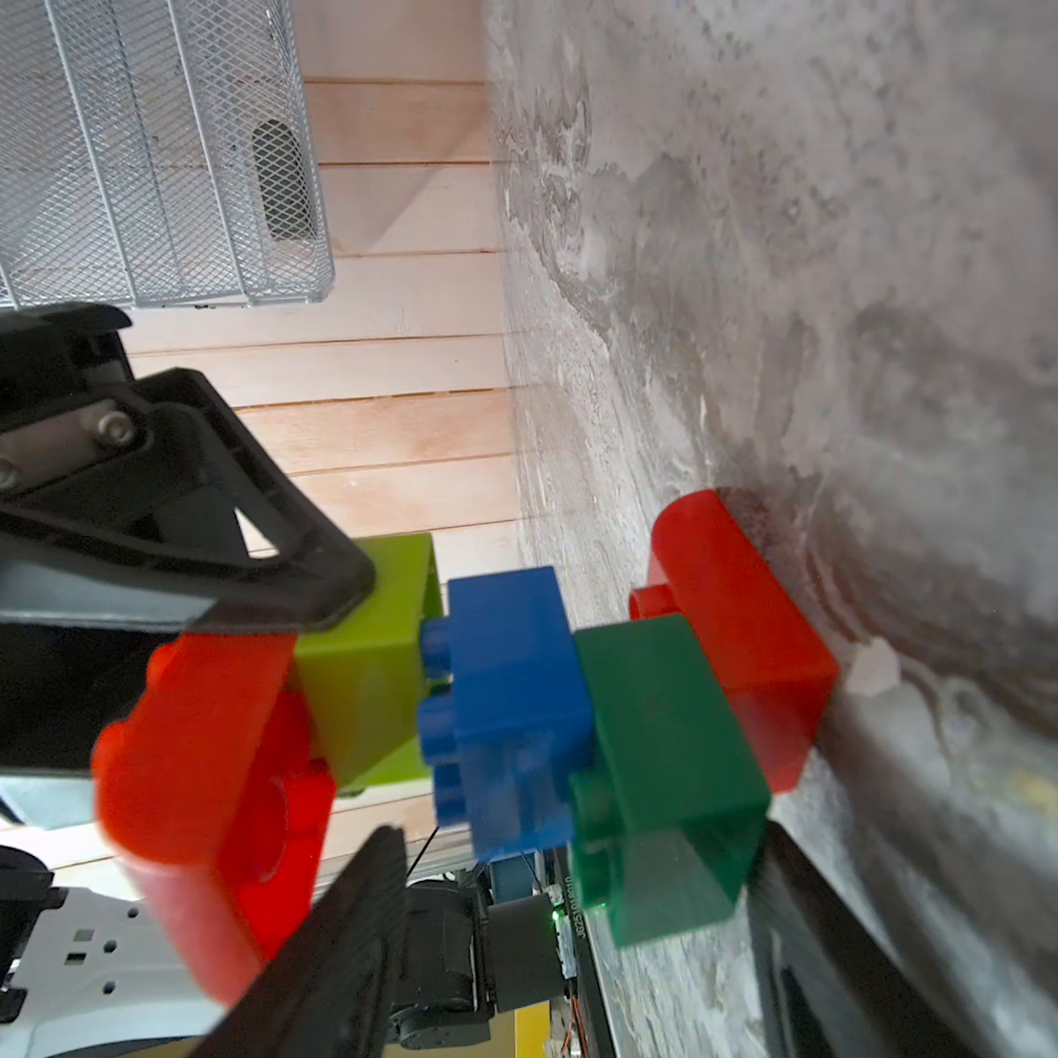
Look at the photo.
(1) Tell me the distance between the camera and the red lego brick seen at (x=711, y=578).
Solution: approximately 4.1 in
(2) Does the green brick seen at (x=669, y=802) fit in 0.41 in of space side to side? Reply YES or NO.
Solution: NO
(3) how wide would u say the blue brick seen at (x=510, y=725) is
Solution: approximately 0.9 in
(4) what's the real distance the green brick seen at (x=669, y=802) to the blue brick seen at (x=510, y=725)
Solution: approximately 0.9 in
